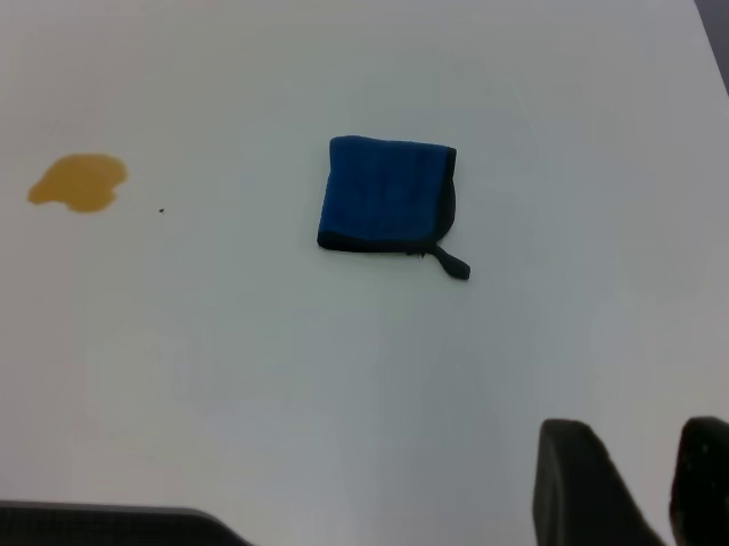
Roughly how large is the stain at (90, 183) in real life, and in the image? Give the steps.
Real size ≈ 7.4 cm
Edge pixels: (34, 183), (122, 183)
Size in the image = 122 - 34 = 88 px
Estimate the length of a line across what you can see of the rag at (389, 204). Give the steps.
Real size ≈ 10.9 cm
Edge pixels: (324, 195), (454, 213)
Size in the image = sqrt((454 - 324)^2 + (213 - 195)^2) = 131 px
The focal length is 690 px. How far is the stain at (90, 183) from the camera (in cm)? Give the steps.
Depth = focal length * real size / size in the image = 690 * 7.4 / 88 = 58.0 cm
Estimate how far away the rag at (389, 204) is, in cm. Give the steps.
Depth = focal length * real size / size in the image = 690 * 10.9 / 131 = 57.4 cm
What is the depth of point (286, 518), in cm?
45.3
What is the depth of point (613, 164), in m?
0.614
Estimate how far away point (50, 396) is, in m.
0.497
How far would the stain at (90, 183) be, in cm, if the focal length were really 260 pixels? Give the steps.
Depth = focal length * real size / size in the image = 260 * 7.4 / 88 = 21.9 cm
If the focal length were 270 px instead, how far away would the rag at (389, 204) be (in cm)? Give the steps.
Depth = focal length * real size / size in the image = 270 * 10.9 / 131 = 22.5 cm
